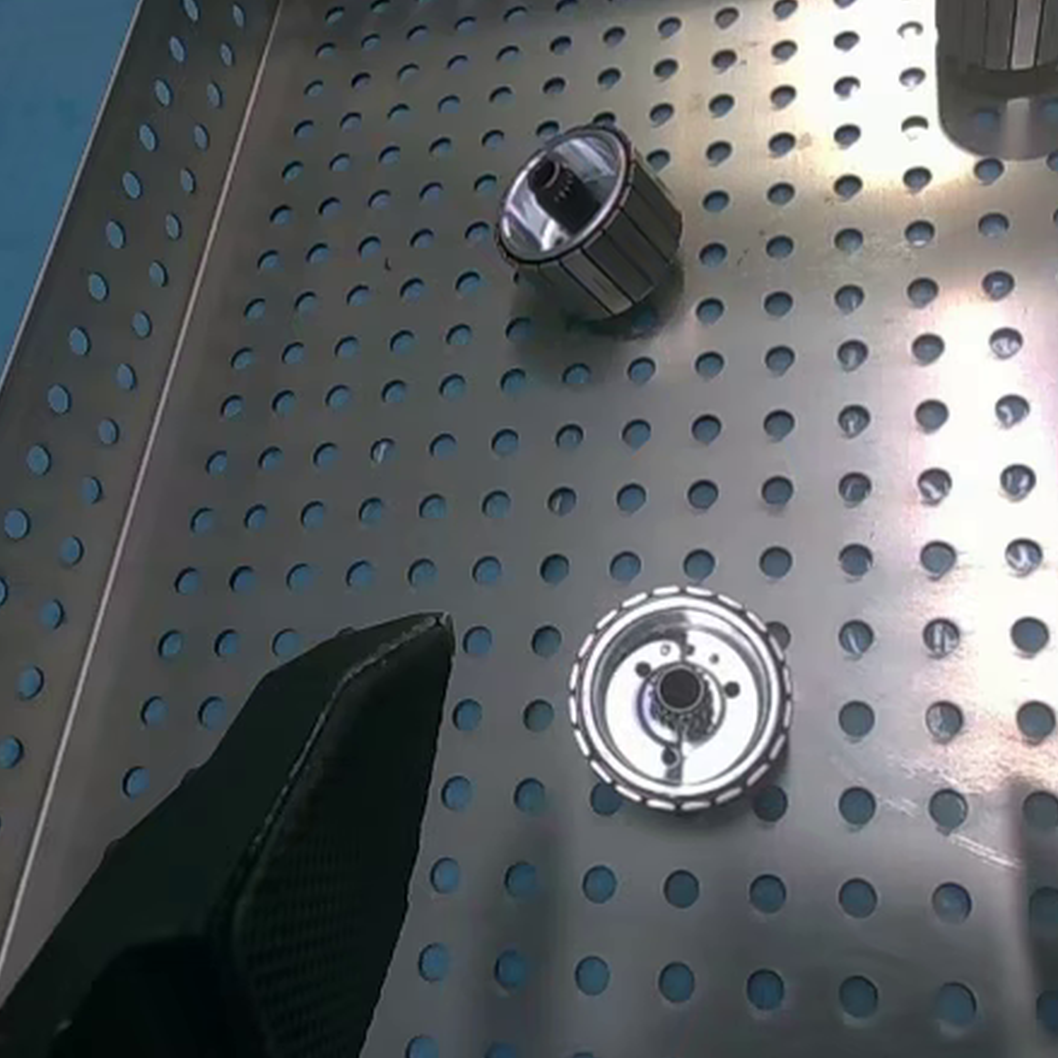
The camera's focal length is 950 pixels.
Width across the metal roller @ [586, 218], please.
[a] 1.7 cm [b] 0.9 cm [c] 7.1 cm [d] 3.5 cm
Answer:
[d]
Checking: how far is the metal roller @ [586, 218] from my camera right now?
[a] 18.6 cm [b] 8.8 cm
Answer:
[a]
